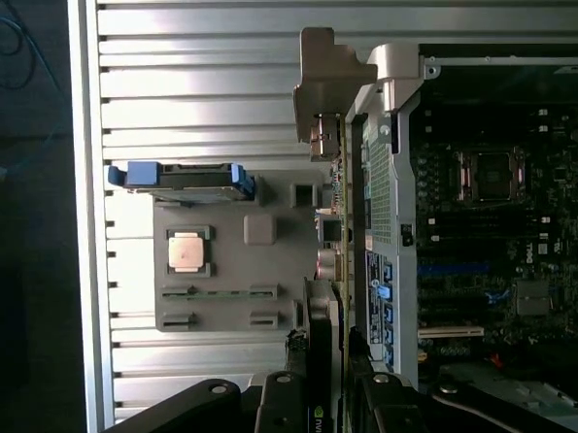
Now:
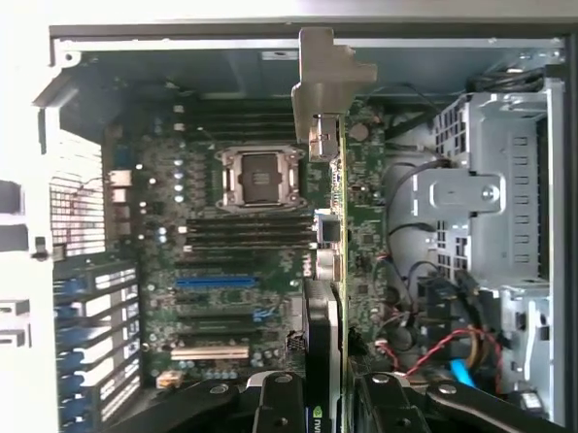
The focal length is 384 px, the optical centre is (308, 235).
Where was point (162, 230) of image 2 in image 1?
hidden
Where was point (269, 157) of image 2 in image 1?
[501, 157]
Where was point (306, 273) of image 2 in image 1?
[528, 260]
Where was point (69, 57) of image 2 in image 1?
[431, 71]
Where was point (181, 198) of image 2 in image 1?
[423, 193]
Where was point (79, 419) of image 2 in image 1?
hidden
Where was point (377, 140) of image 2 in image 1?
out of view
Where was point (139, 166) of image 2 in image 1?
hidden
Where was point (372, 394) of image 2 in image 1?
on the gripper
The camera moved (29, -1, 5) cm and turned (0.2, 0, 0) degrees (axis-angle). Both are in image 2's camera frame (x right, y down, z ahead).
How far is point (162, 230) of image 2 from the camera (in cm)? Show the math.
Same point in image 1: hidden, so can't triangulate
Depth ≈ 42.9 cm
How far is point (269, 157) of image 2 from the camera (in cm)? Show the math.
Same point in image 1: (501, 157)
Lens distortion: small
Corrected for the turn = (501, 157) rotated by (-0.2, 0, 0) degrees = (501, 158)
Disparity in x = 501 - 269 = 232 px
Pixels from centre = 501 - 308 = 193 px
Depth = (focal length × move right - pixels from centre × move ahead) / disparity = (384 × 29 - 193 × 5) / 232 = (11136 - 965) / 232 = 10171 / 232 = 43.8 cm
